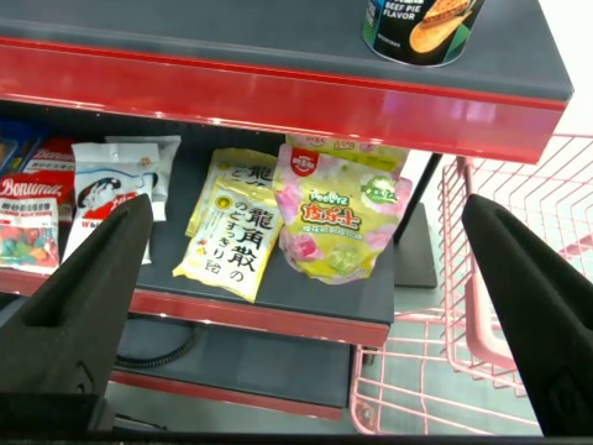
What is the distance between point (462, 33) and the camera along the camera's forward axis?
23.7 centimetres

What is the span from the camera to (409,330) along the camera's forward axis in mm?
1125

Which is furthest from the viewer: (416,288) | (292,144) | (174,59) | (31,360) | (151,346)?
(416,288)

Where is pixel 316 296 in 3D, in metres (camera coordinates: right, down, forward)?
(0.031, 0.113, 0.623)

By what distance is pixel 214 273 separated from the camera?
0.607 meters

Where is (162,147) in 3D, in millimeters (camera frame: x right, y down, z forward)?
(-244, -136, 721)

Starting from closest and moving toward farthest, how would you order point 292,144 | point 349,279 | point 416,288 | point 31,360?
point 31,360, point 292,144, point 349,279, point 416,288

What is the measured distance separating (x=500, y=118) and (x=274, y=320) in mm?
451

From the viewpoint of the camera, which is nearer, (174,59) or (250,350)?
(174,59)

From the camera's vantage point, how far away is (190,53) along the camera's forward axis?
24.0cm

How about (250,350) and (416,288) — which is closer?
(250,350)

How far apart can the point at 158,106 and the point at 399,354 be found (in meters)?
0.953

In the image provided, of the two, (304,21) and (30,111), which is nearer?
(304,21)

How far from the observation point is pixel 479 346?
38.7 cm

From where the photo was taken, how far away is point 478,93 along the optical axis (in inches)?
9.77

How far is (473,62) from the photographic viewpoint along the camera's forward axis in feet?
0.835

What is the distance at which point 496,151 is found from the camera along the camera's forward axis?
0.266 meters

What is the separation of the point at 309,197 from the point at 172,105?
11.78 inches

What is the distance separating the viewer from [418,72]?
0.245 meters

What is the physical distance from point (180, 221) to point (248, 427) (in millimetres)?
582

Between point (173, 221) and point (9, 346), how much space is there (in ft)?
2.040

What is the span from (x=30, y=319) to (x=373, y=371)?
103.2cm

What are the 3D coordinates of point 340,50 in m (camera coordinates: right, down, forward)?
(0.026, -0.105, 0.246)
